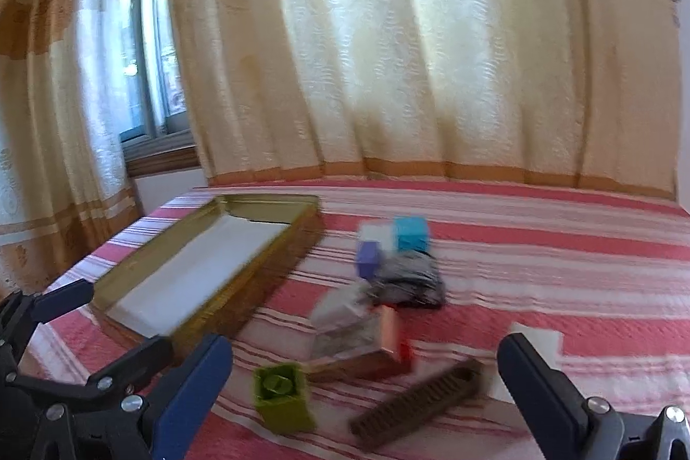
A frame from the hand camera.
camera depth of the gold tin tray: 267 millimetres
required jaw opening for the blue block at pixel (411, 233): 31 millimetres
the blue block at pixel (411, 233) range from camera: 288 millimetres
